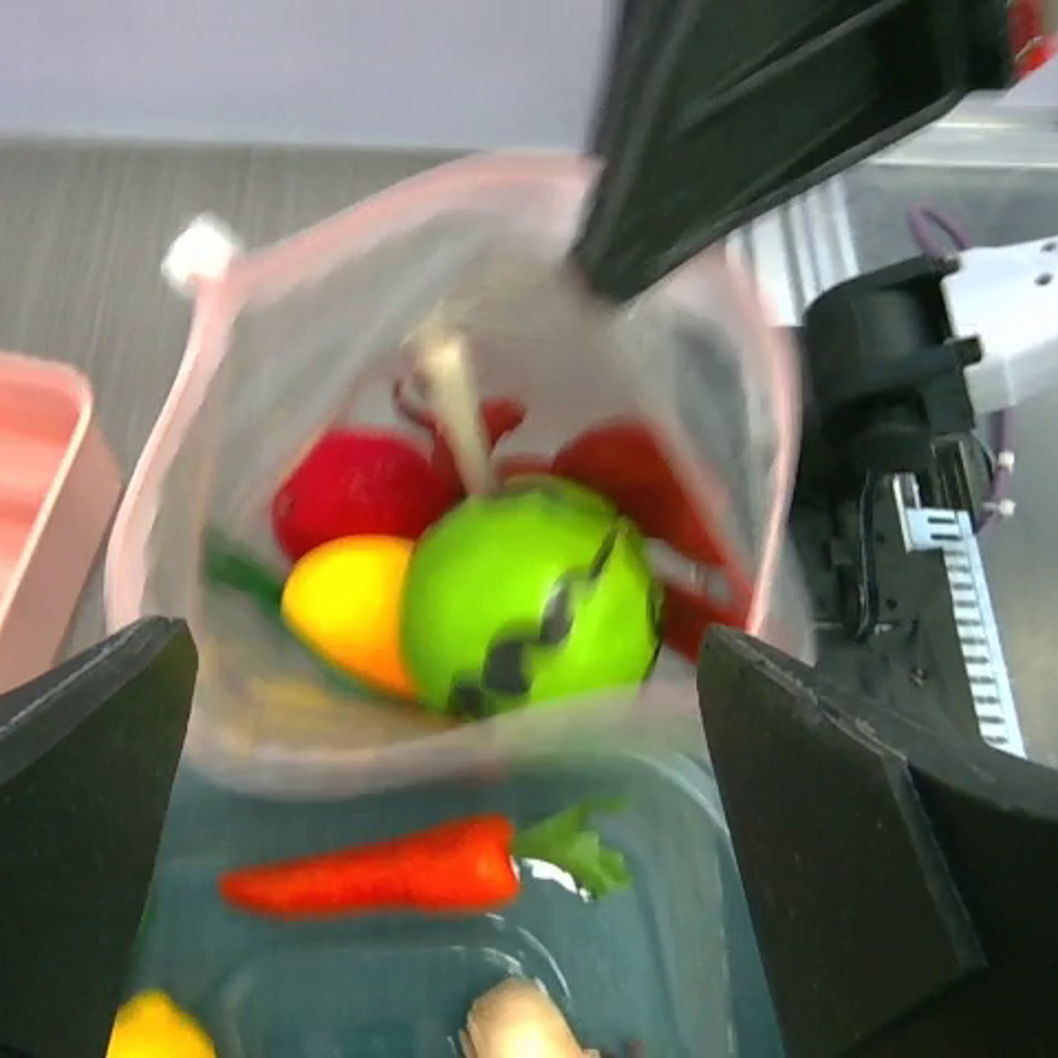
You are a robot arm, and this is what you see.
[request] Does the green ball at 527,596 surpass 20 centimetres in width?
[reply] no
[request] Can you see the yellow fruit?
[reply] yes
[request] Point to an orange carrot.
[reply] 406,867
